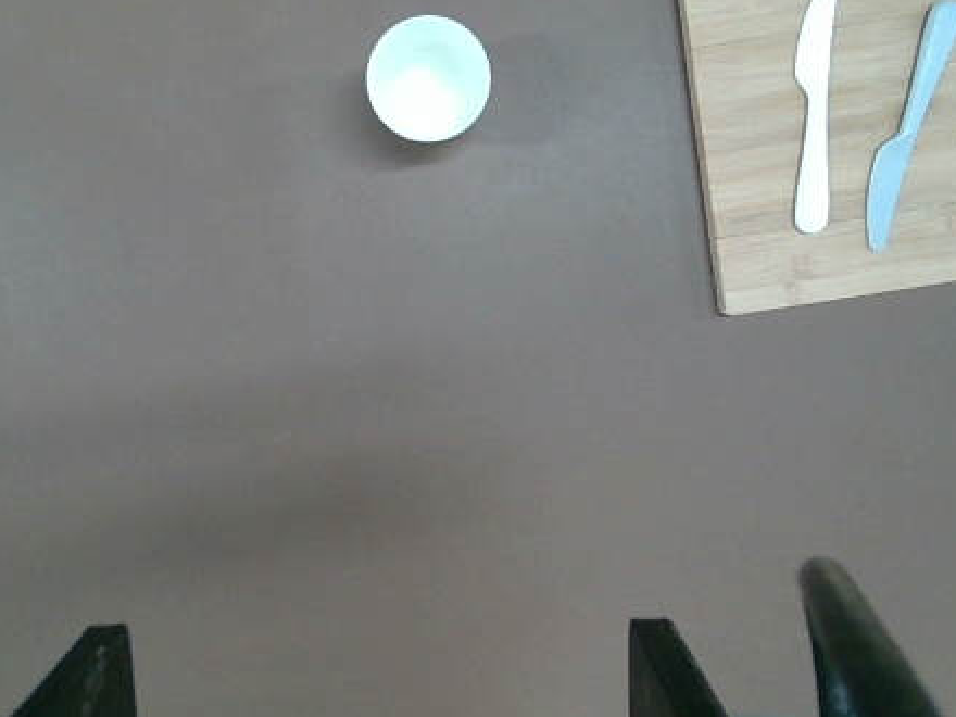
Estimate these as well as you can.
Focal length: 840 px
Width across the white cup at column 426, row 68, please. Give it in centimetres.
It measures about 7.7 cm.
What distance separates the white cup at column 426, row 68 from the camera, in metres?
Its depth is about 0.548 m.
